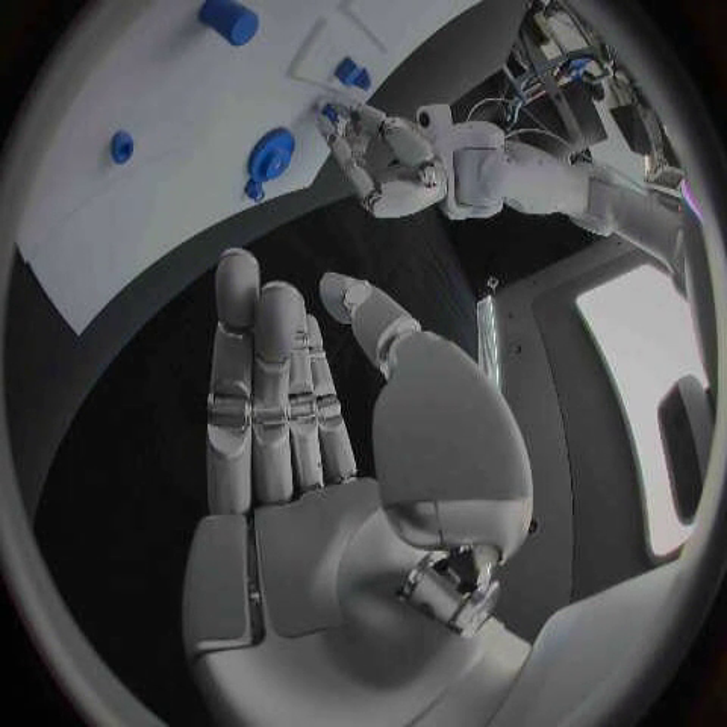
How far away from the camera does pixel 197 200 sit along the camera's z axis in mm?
144

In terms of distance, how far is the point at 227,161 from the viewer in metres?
0.139

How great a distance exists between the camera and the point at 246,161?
0.159 meters

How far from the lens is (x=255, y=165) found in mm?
165
